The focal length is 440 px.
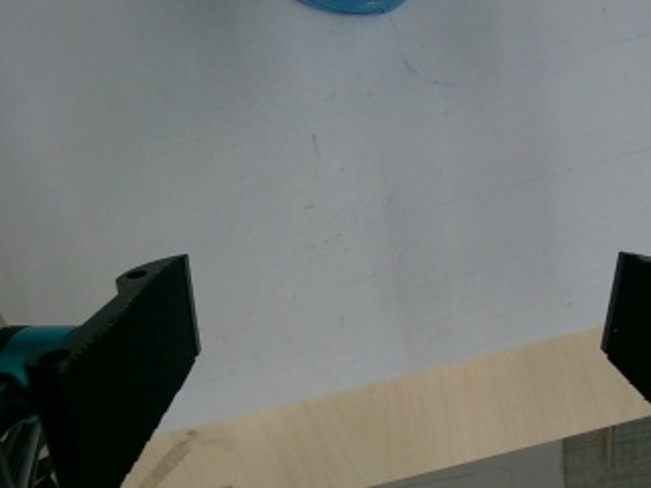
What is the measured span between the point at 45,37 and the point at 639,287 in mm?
312

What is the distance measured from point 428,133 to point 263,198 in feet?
0.372

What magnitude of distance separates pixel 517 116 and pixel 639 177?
3.87 inches

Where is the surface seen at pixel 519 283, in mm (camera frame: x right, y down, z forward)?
(139, 28, 308)

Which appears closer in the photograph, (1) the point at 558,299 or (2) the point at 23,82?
(2) the point at 23,82

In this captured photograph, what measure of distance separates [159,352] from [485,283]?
264 mm

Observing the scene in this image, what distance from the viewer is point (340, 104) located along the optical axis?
272mm

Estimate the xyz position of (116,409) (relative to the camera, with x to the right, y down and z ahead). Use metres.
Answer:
(-0.034, 0.027, 0.073)

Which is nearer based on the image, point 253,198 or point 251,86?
point 251,86

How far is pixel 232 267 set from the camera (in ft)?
0.995

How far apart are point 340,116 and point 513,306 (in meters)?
0.182

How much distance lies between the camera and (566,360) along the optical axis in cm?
34.2

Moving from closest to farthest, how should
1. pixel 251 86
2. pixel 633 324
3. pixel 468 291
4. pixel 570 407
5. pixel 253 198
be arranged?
pixel 633 324, pixel 251 86, pixel 253 198, pixel 468 291, pixel 570 407

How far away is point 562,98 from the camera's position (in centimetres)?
27.1

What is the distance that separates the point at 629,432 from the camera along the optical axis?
114.9 centimetres

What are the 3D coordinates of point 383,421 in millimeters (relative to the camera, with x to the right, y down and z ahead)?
(48, 146, 360)

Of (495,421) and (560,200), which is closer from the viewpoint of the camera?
(560,200)

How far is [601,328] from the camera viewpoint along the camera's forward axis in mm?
331

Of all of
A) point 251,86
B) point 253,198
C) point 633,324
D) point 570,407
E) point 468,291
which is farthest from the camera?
point 570,407

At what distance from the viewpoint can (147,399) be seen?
8.3cm

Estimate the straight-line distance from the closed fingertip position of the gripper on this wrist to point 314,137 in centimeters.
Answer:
18.3

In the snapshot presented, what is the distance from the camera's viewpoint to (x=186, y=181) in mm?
286

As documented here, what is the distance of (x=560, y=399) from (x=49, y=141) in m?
0.418

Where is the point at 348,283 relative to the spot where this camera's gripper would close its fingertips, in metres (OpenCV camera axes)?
(0.001, 0.021, 0.195)

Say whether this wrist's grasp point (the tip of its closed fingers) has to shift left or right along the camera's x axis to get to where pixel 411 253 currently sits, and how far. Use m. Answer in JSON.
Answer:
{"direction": "right", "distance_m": 0.044}

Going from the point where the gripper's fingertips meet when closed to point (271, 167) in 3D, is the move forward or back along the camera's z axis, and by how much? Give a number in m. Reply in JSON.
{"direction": "forward", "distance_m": 0.172}

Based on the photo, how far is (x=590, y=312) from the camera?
31.5cm
